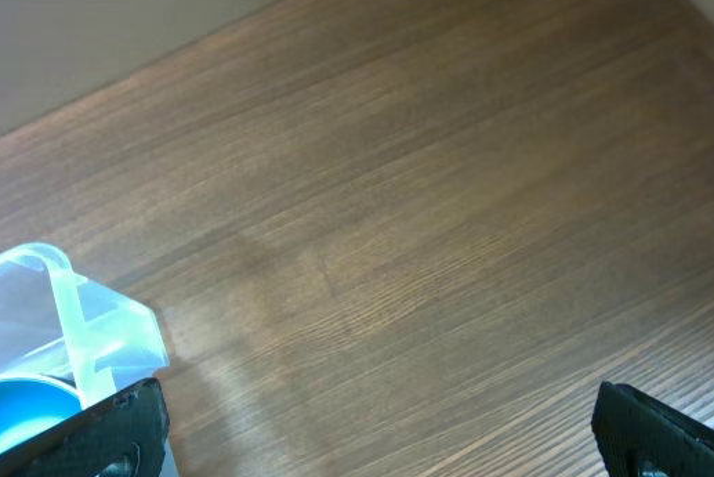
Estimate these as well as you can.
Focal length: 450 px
> The blue bowl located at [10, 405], left of the hand or right of it?
left
> How far away along the pointing direction is the blue bowl from the gripper fingertips?
about 19.2 centimeters
> From the end effector's own viewpoint, up or down to point at the blue bowl?
down
